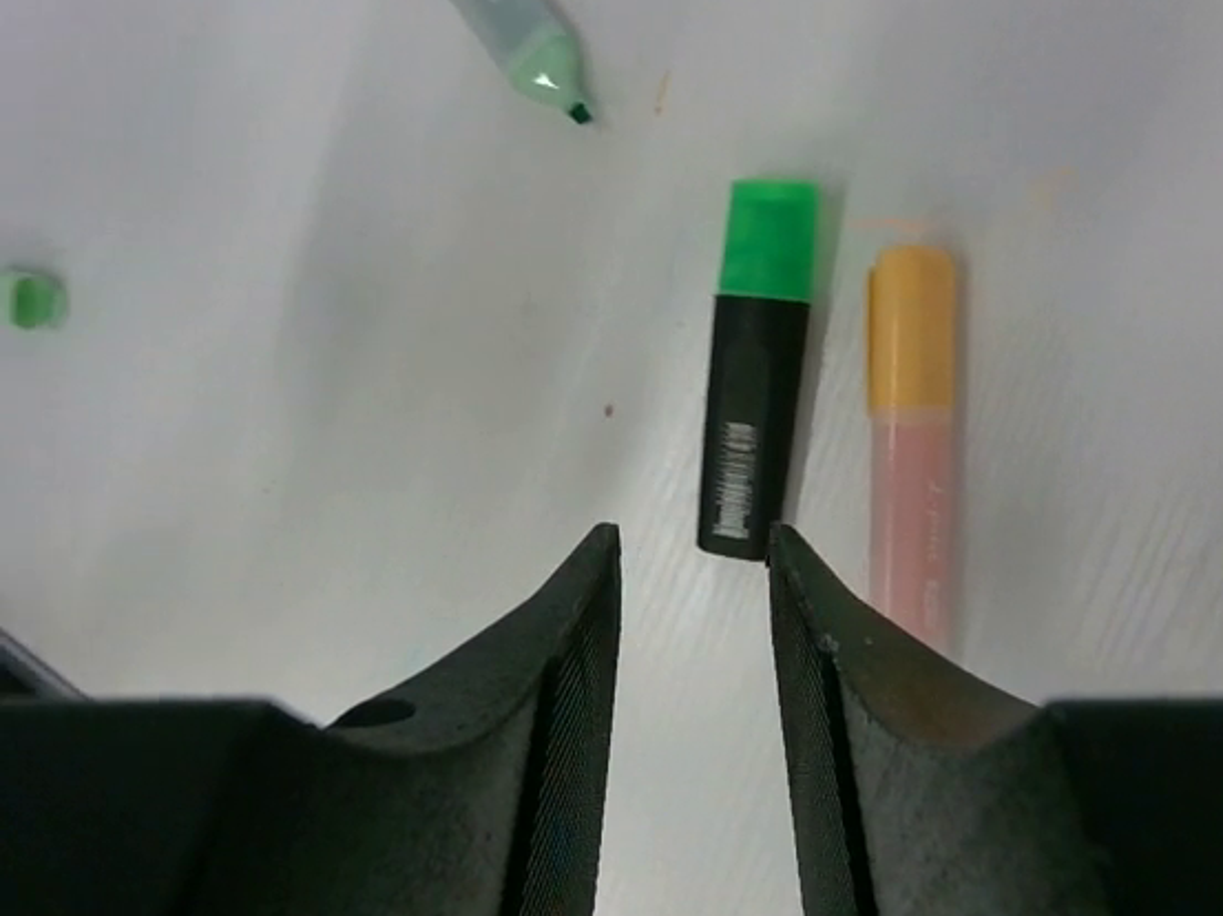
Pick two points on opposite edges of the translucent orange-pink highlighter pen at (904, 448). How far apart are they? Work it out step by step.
Real size ≈ 2.0 cm
Edges: (874, 448), (954, 448)
Size in the image = 954 - 874 = 80 px
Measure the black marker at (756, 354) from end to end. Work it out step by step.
Real size ≈ 10.4 cm
Edges: (731, 557), (778, 181)
Size in the image = sqrt((778 - 731)^2 + (557 - 181)^2) = 379 px
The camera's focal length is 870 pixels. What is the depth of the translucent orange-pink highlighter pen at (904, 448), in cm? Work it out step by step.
Depth = focal length * real size / size in the image = 870 * 2.0 / 80 = 21.8 cm
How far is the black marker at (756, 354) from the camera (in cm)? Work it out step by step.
Depth = focal length * real size / size in the image = 870 * 10.4 / 379 = 23.9 cm
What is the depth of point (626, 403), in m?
0.265
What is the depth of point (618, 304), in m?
0.266
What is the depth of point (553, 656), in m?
0.090
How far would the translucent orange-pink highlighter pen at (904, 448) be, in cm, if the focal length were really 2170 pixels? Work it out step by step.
Depth = focal length * real size / size in the image = 2170 * 2.0 / 80 = 54.2 cm
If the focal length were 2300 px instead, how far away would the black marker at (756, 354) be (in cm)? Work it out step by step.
Depth = focal length * real size / size in the image = 2300 * 10.4 / 379 = 63.1 cm
